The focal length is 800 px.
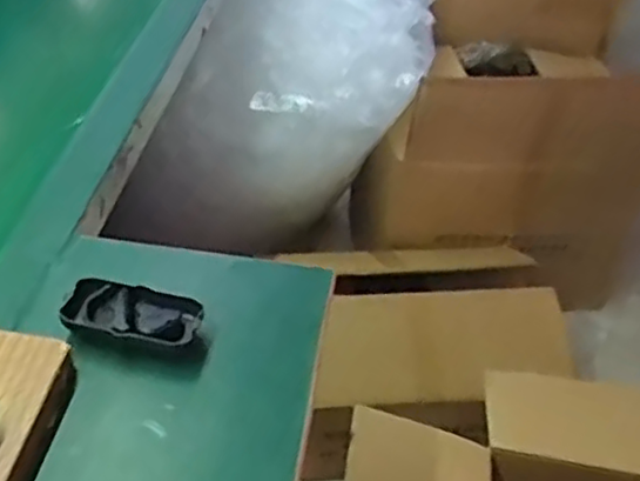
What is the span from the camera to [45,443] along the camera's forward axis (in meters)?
0.538

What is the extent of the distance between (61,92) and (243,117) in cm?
34.8

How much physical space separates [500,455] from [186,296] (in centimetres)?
55.0

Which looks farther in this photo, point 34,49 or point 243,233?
point 243,233

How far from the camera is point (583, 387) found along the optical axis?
1.198 metres

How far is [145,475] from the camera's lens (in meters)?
0.548

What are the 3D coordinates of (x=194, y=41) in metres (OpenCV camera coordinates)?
(-0.171, -0.269, 1.077)

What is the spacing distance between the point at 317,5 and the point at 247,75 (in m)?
0.184

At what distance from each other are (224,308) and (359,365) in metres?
0.865

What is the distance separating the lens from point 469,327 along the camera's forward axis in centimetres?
150.0

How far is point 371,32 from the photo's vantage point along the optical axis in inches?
56.42

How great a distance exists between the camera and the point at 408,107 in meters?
1.432

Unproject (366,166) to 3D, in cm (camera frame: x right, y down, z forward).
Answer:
(9.2, -14.6, 159.4)

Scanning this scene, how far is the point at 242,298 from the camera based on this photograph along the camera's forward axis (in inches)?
26.46

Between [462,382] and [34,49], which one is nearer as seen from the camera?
[34,49]

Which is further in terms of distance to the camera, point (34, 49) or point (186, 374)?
point (34, 49)

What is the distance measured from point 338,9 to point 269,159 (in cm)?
28.9

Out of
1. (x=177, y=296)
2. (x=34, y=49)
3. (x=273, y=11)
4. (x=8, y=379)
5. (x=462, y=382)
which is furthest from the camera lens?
(x=462, y=382)

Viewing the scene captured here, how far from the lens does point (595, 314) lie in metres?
1.949

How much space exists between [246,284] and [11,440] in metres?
0.238

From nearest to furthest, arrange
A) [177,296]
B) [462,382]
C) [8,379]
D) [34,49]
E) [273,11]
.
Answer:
[8,379] < [177,296] < [34,49] < [273,11] < [462,382]

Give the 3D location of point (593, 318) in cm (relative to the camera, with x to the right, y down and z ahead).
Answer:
(65.1, 18.6, 195.6)

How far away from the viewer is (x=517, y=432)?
1232 mm
